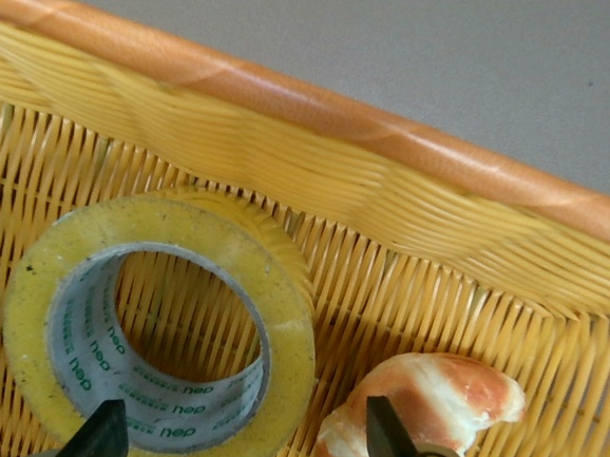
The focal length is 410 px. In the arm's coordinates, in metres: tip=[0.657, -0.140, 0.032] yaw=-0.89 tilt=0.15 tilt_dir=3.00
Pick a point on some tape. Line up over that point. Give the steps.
Tape: at (198, 435)
Spot straight below the gripper: (248, 403)
Error right in the image ≈ -0.018 m
Error up in the image ≈ -0.008 m
Image right, in the arm's axes = (cos(yaw), sin(yaw)) = (cos(-0.89), sin(-0.89)) = (0.629, -0.777)
Image up, in the arm's axes = (-sin(yaw), cos(yaw)) = (0.777, 0.629)
Move = error right * image right + error up * image up = -0.018 * (0.629, -0.777) + (-0.008) * (0.777, 0.629) = (-0.018, 0.009) m
New position = tip + move = (0.657, -0.140) + (-0.018, 0.009) = (0.639, -0.131) m
Length of the move = sqrt((-0.018)^2 + 0.009^2) = 0.02012 m
Lined up before the move (within 0.02 m)? 0.02012 >= 0.02, so no
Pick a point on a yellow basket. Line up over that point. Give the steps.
Yellow basket: at (439, 245)
Spot straight below the gripper: (248, 403)
Error right in the image ≈ 0.070 m
Error up in the image ≈ 0.064 m
Image right, in the arm's axes = (cos(yaw), sin(yaw)) = (cos(-0.89), sin(-0.89)) = (0.629, -0.777)
Image up, in the arm's axes = (-sin(yaw), cos(yaw)) = (0.777, 0.629)
Move = error right * image right + error up * image up = 0.070 * (0.629, -0.777) + 0.064 * (0.777, 0.629) = (0.094, -0.014) m
New position = tip + move = (0.657, -0.140) + (0.094, -0.014) = (0.751, -0.154) m
Length of the move = sqrt(0.094^2 + (-0.014)^2) = 0.095 m
Lined up before the move (within 0.02 m)? 0.095 >= 0.02, so no
